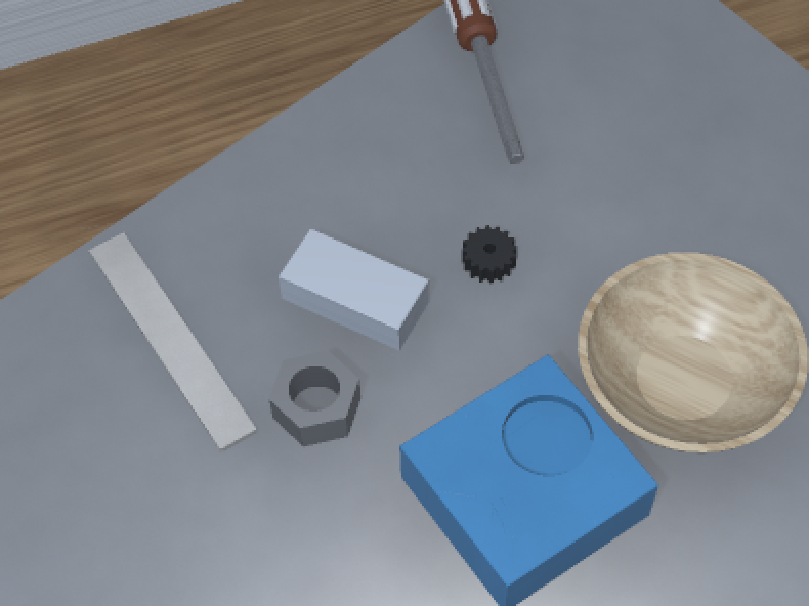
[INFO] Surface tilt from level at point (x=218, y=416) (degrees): 1 degree
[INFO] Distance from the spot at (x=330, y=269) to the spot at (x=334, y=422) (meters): 0.085 m
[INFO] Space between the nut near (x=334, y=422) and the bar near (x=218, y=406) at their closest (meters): 0.010 m
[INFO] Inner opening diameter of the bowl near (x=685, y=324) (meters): 0.103 m
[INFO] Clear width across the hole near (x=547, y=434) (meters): 0.042 m
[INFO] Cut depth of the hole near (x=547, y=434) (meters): 0.006 m
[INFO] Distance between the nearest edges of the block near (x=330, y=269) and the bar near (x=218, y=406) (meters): 0.049 m
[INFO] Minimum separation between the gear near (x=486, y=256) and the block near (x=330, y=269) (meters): 0.026 m
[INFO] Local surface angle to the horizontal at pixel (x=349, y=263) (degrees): 0 degrees
